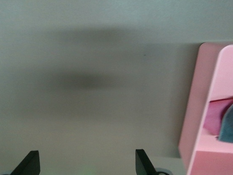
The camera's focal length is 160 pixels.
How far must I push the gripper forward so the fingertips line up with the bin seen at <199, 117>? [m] That'd be 0.176 m.
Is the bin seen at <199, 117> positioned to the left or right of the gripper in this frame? Right, as far as I can tell.
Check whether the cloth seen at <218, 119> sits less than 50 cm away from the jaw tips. yes
